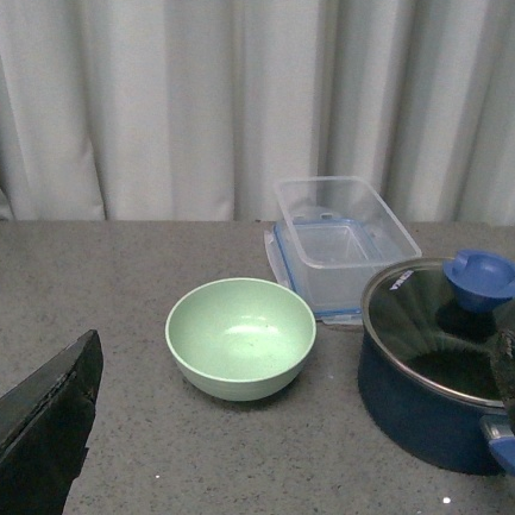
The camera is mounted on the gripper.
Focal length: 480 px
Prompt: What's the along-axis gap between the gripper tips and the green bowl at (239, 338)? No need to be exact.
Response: 29 cm

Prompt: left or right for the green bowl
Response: Left

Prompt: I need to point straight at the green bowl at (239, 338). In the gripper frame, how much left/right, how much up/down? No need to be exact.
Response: 2 cm to the left and 26 cm down

